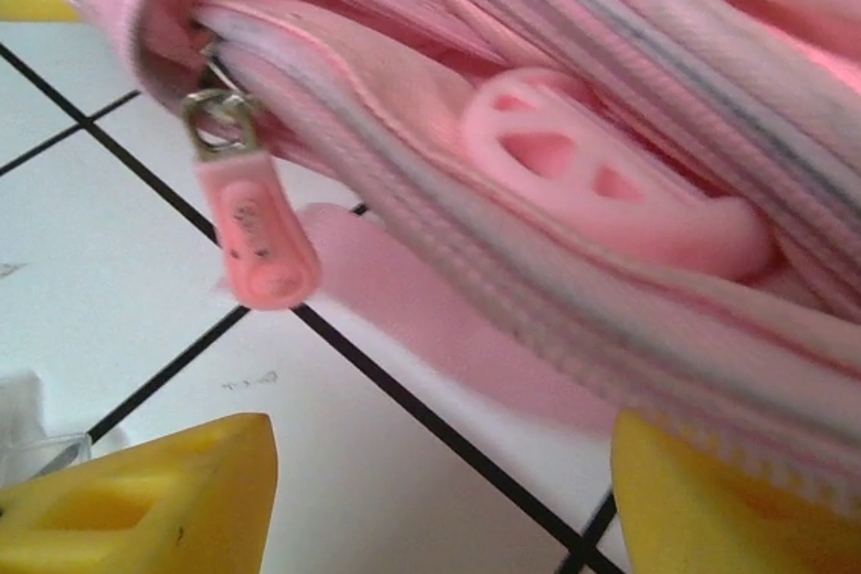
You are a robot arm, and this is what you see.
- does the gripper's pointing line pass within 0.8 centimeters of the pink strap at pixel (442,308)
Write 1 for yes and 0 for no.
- 0
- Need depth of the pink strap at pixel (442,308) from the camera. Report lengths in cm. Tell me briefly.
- Estimated at 16.0 centimeters.
